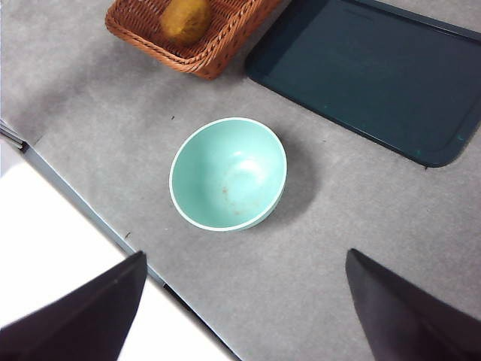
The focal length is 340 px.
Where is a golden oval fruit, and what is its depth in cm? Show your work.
Location: (186, 20)
Edges: (160, 22), (210, 22)
Size in the image = 210 - 160 = 50 px
Physical size ≈ 6.4 cm
Distance from the camera = focal length × physical size / size in the image = 340 × 6.4 / 50 = 43.5 cm
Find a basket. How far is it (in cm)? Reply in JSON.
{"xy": [218, 44], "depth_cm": 38.5}
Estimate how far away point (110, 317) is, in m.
0.096
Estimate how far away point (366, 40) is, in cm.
40.3
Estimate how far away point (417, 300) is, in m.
0.084
